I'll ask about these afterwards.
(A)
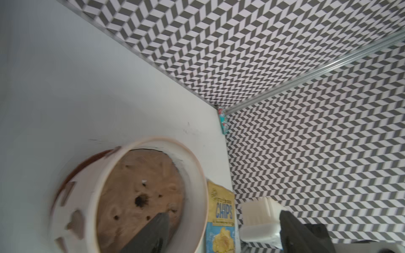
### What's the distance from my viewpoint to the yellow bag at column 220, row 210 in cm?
Looking through the camera, the yellow bag at column 220, row 210 is about 60 cm away.

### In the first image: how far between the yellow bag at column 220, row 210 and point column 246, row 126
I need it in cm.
Between the yellow bag at column 220, row 210 and point column 246, row 126, the distance is 46 cm.

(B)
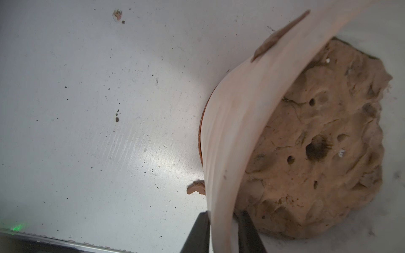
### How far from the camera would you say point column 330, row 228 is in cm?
The camera is separated from point column 330, row 228 by 14 cm.

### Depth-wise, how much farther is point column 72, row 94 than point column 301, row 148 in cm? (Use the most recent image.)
Behind point column 301, row 148, at a greater camera distance, sits point column 72, row 94, by 6 cm.

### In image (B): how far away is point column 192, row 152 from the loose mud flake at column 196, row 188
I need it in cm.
The 3D distance between the loose mud flake at column 196, row 188 and point column 192, row 152 comes to 6 cm.

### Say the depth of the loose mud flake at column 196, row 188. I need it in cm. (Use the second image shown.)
From where the picture was taken, the loose mud flake at column 196, row 188 is about 23 cm away.

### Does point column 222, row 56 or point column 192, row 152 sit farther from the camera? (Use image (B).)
In terms of distance to the camera, between point column 222, row 56 and point column 192, row 152 the larger belongs to point column 192, row 152.

